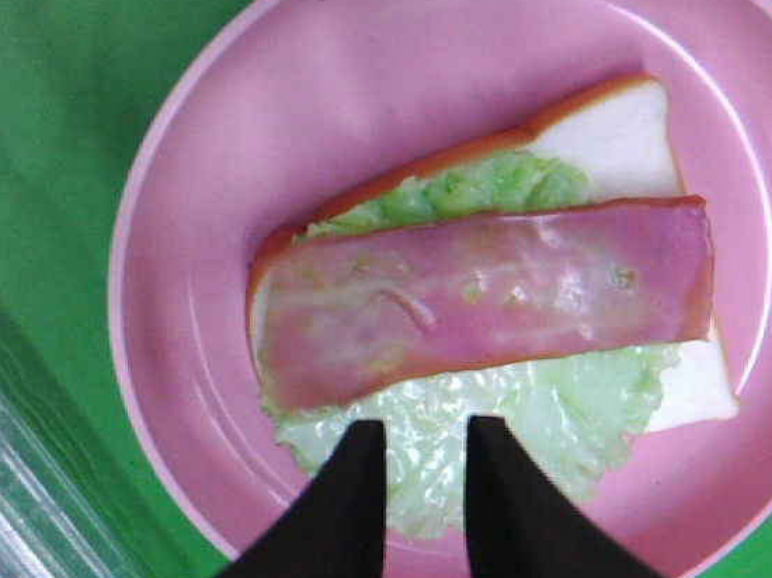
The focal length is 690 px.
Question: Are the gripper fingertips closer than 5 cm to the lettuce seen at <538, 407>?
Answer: no

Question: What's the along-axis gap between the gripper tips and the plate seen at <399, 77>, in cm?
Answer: 9.2 cm

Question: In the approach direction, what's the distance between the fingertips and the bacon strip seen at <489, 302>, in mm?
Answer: 68 mm

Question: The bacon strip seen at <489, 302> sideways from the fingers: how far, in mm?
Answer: 19 mm to the right

